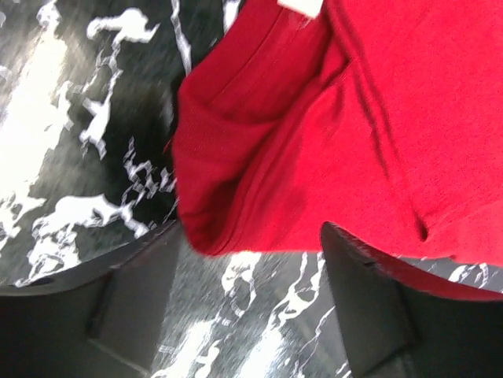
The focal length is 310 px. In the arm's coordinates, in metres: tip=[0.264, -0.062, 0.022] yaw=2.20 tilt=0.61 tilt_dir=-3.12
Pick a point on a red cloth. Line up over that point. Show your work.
Red cloth: pixel (355, 117)
Where the gripper would land: (248, 231)
Offset right in the picture ≈ 0.058 m
Offset up in the picture ≈ 0.051 m
Picture right, in the arm's axes = (cos(yaw), sin(yaw)) = (cos(2.20), sin(2.20)) = (-0.589, 0.808)
Picture up, in the arm's axes = (-sin(yaw), cos(yaw)) = (-0.808, -0.589)
Move = offset right × picture right + offset up × picture up = 0.058 × (-0.589, 0.808) + 0.051 × (-0.808, -0.589) = (-0.075, 0.017) m
Target = tip + move = (0.264, -0.062) + (-0.075, 0.017) = (0.189, -0.045) m
Distance to move = √((-0.075)² + 0.017²) = 0.077 m
Lined up already (within 0.02 m)? 0.077 ≥ 0.02, so no
